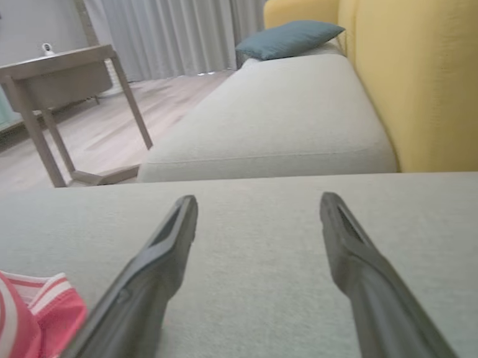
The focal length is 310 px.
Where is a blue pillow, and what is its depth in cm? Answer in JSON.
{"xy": [280, 42], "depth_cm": 156.9}
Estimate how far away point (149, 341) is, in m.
0.068
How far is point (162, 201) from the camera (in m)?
0.421
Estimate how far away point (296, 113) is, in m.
0.721
